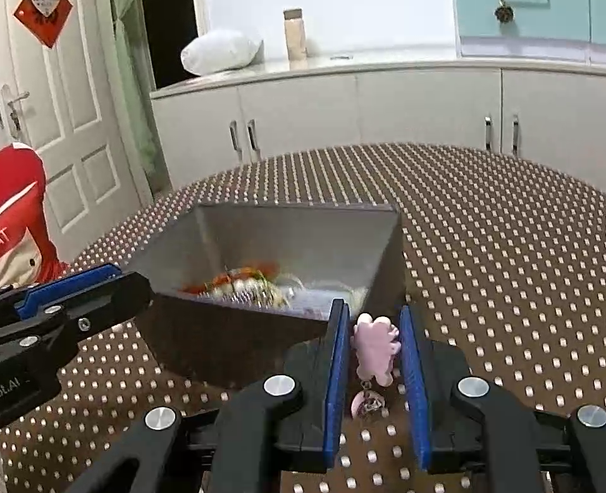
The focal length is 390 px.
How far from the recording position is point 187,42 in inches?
78.01

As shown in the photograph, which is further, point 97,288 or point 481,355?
point 481,355

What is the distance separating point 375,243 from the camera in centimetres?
22.4

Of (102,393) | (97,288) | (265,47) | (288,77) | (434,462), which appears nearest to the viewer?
(434,462)

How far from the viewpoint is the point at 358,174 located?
43.0cm

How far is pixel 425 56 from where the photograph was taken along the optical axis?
0.922 m

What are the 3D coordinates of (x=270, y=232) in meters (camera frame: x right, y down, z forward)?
(-0.021, -0.009, 0.250)

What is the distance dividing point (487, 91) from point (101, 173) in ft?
6.461

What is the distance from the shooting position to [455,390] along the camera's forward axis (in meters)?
0.072

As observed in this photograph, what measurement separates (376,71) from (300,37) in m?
0.511

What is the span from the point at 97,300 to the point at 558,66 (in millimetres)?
975

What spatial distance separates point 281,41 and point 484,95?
921mm

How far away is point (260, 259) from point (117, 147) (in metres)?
2.197

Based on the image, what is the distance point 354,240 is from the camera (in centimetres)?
22.8

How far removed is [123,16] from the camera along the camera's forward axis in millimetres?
1876

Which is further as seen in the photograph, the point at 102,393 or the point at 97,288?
the point at 102,393

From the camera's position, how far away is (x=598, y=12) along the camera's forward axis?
0.638 metres

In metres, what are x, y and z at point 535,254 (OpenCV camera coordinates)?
(0.167, 0.008, 0.248)

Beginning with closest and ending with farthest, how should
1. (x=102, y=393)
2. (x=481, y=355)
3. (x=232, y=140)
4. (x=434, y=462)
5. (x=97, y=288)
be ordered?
(x=434, y=462)
(x=97, y=288)
(x=481, y=355)
(x=102, y=393)
(x=232, y=140)

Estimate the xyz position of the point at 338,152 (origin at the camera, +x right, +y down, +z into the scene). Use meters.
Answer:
(0.046, -0.125, 0.508)

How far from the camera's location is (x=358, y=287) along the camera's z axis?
0.248 m

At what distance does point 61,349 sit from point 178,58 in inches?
94.06

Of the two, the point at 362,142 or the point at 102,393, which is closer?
the point at 102,393
